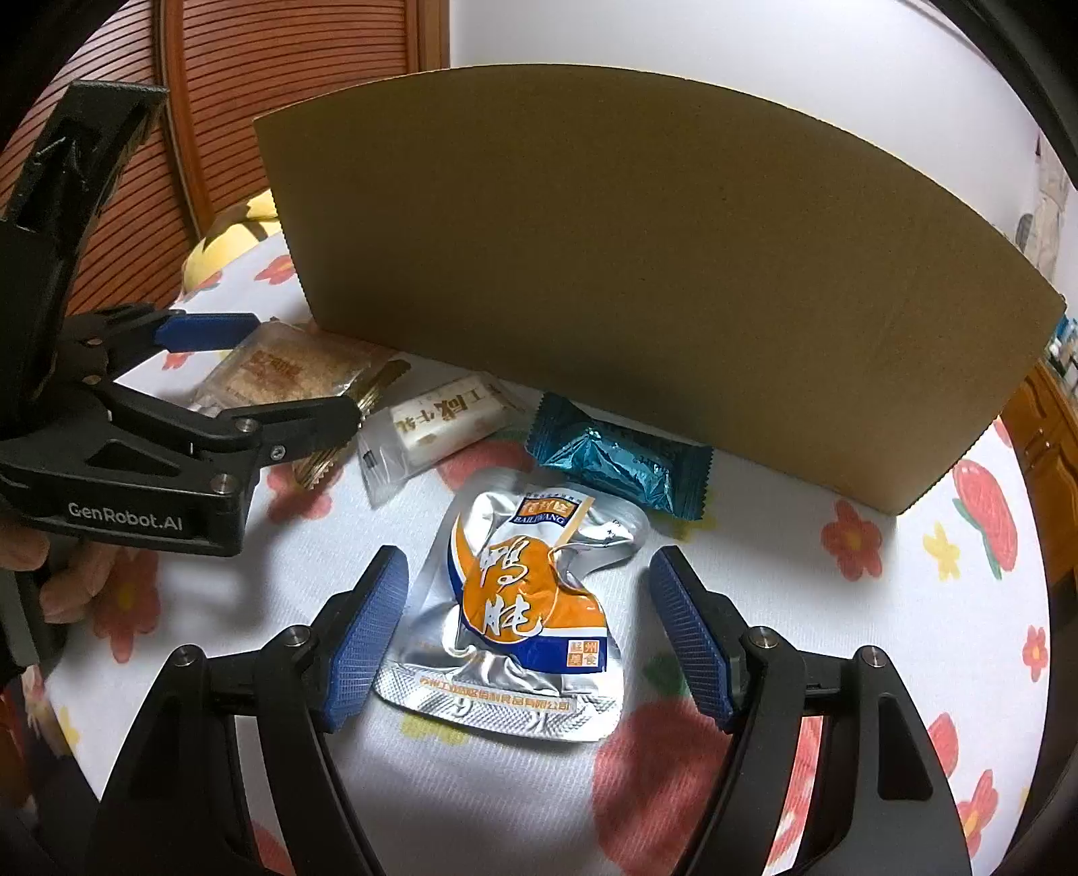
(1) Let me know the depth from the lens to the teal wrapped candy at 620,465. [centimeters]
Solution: The teal wrapped candy at 620,465 sits about 12.6 centimeters away.
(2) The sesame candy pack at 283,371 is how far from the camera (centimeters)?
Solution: Approximately 14.9 centimeters.
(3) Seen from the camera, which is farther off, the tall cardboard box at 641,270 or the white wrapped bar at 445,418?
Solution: The white wrapped bar, I'd say.
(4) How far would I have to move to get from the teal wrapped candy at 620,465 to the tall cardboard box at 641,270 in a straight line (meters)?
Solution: About 0.059 meters.
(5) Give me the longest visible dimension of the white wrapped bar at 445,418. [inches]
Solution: Somewhere around 2.3 inches.
